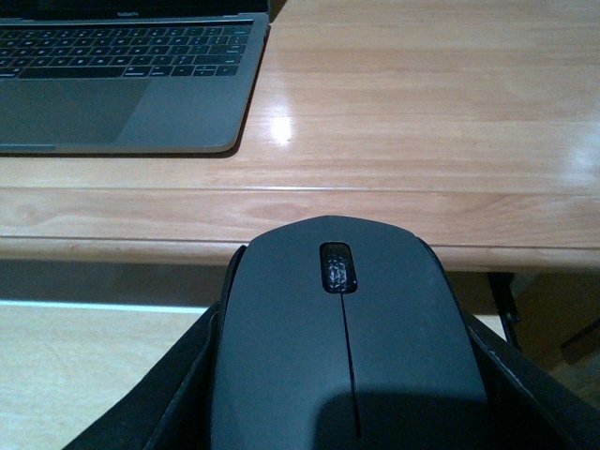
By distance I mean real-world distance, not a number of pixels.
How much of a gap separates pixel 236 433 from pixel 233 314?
24 mm

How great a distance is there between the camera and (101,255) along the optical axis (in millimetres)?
215

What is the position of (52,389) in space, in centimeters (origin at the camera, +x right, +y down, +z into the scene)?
(-15.9, 10.3, 23.7)

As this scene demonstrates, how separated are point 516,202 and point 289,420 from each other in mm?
202

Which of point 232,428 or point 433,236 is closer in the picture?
point 232,428

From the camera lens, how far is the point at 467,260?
7.78 inches

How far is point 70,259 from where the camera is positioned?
0.717ft

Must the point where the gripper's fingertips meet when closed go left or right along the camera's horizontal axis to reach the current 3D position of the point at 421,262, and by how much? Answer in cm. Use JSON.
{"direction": "right", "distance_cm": 2.2}

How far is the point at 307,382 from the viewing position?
2.78 inches

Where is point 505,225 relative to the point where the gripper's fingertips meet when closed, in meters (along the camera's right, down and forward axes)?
(0.106, -0.025, 0.105)

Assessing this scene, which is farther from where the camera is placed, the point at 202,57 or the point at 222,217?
the point at 202,57

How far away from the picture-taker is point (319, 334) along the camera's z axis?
0.077m

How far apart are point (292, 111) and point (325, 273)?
22.1 centimetres

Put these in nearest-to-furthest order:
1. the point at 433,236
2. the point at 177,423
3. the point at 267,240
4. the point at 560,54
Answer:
the point at 177,423, the point at 267,240, the point at 433,236, the point at 560,54

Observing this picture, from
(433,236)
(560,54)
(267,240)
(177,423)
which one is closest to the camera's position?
(177,423)

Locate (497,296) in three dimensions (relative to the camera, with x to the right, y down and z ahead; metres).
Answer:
(0.136, 0.046, 0.256)

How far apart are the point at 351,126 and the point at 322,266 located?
20.0cm

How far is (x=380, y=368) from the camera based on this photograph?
0.072m

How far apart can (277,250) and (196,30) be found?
344 millimetres

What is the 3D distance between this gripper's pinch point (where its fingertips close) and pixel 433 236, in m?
0.122

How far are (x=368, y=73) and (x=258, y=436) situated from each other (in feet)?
1.005

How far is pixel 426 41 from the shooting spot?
1.127 ft

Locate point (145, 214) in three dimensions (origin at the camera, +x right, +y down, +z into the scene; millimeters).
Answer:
(-93, -9, 225)

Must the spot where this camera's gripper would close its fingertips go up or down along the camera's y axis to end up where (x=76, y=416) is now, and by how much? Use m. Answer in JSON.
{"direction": "down", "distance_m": 0.092}

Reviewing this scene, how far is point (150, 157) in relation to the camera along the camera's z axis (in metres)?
0.258

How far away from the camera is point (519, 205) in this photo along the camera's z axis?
0.702ft

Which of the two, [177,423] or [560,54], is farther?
[560,54]
